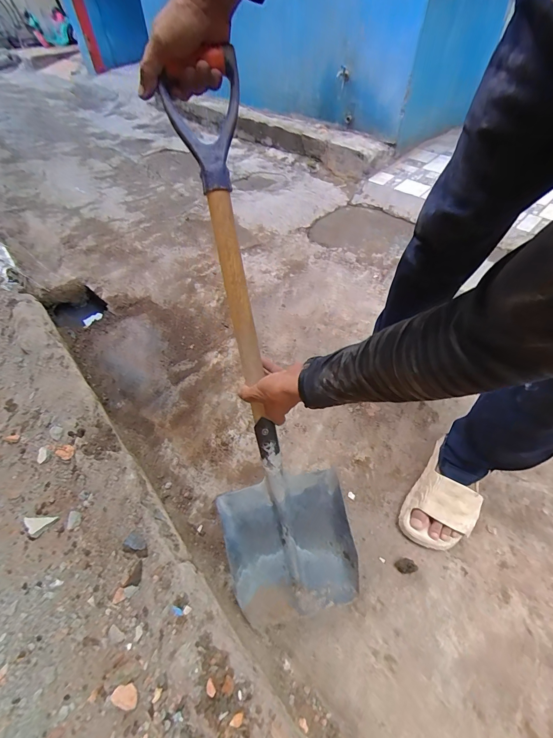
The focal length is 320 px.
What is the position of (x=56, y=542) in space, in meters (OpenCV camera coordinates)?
(-0.403, 0.317, 0.587)

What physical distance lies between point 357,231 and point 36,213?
5.668 feet

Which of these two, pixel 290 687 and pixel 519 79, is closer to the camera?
pixel 519 79

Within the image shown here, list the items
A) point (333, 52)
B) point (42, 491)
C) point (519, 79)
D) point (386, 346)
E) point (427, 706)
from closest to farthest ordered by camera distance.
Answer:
point (386, 346) < point (519, 79) < point (427, 706) < point (42, 491) < point (333, 52)

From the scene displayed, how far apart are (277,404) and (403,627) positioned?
1.611ft

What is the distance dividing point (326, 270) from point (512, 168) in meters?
0.92

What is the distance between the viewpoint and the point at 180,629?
0.48m

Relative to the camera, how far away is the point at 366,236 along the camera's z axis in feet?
4.78

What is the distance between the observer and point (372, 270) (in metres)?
1.31

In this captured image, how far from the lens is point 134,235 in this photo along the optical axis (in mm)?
1551

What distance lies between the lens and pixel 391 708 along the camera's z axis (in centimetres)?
52.2

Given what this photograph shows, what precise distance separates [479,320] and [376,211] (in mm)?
1542

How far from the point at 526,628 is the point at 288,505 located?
0.48 m

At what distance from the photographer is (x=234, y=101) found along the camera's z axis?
0.44 meters

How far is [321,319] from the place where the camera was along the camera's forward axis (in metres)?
1.15

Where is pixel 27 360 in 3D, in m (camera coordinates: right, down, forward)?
(-0.628, -0.020, 0.809)

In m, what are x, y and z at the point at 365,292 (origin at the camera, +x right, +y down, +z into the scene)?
(0.345, -0.296, 1.235)

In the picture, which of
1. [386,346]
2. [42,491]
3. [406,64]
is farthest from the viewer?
[406,64]

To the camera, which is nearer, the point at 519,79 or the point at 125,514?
the point at 519,79

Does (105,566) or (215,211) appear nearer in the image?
(215,211)

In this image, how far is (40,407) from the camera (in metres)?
0.75

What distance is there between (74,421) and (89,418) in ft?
0.09

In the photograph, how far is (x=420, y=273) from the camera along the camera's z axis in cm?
62.7
